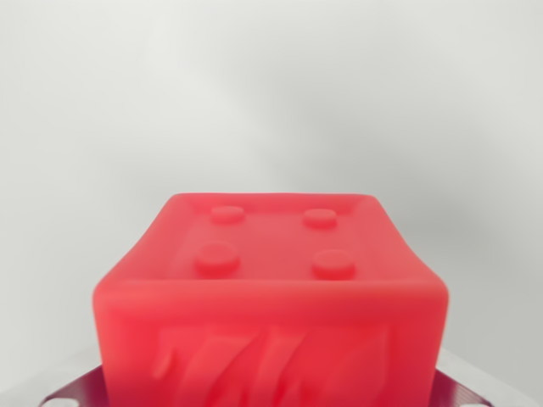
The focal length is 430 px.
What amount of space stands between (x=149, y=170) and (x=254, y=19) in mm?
103

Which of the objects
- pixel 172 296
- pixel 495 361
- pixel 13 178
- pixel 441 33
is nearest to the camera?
pixel 172 296

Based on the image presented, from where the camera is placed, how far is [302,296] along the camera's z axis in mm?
68

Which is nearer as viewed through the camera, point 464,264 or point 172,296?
point 172,296

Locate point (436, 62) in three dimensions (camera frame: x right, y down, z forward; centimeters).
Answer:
(8.6, -7.8, 23.5)

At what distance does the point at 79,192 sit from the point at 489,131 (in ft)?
0.79

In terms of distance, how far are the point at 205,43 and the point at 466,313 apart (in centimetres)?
22.8

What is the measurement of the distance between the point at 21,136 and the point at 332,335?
243 mm

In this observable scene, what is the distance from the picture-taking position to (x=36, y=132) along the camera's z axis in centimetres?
24.6

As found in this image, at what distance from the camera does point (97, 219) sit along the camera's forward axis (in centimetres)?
26.1

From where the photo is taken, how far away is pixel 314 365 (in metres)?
0.07

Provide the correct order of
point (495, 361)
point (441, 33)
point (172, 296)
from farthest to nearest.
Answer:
point (495, 361), point (441, 33), point (172, 296)

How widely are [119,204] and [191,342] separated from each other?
0.21 metres

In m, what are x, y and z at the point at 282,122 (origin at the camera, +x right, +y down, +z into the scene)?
(0.003, -0.047, 0.244)

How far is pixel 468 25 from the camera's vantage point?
0.23 metres

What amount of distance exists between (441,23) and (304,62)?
0.246 feet

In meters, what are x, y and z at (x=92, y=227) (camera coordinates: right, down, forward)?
(-0.113, 0.014, 0.262)

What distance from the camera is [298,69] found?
0.24 metres

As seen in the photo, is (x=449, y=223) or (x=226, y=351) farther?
(x=449, y=223)

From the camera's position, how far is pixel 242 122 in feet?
0.80

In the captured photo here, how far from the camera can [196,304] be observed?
6.7 centimetres

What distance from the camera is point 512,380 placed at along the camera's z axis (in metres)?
0.29

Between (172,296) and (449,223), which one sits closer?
(172,296)
